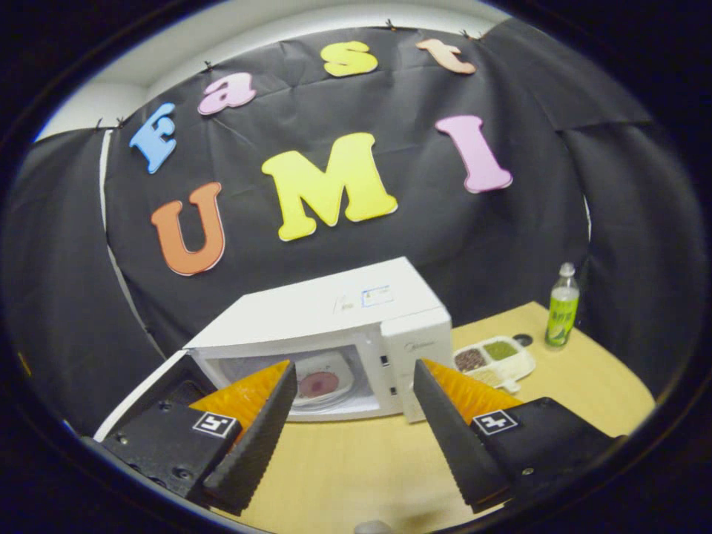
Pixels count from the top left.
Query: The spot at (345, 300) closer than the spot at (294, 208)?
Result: yep
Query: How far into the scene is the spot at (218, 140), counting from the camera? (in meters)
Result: roughly 0.583 m
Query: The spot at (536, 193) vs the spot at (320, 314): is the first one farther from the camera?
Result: yep
